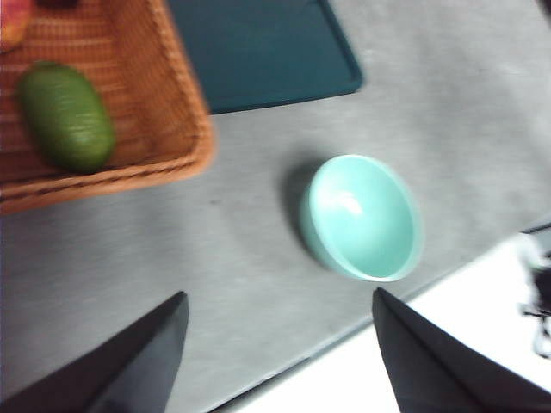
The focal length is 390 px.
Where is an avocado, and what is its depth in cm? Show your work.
Location: (66, 117)
Endpoints: (31, 135), (101, 99)
Span in the image = √((101 − 31)² + (135 − 99)²) = 79 px
Real span ≈ 5.1 cm
Distance from the camera = focal length × real span / span in the image = 390 × 5.1 / 79 = 25.2 cm
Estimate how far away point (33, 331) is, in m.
0.257
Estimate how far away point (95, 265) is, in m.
0.286
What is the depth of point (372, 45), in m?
0.525
